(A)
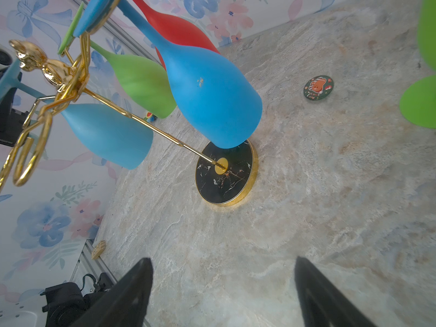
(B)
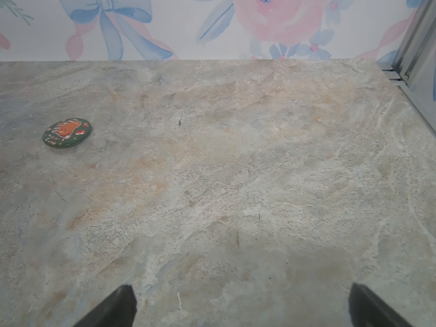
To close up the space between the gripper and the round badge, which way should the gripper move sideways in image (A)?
Right
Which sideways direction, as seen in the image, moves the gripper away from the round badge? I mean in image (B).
Right
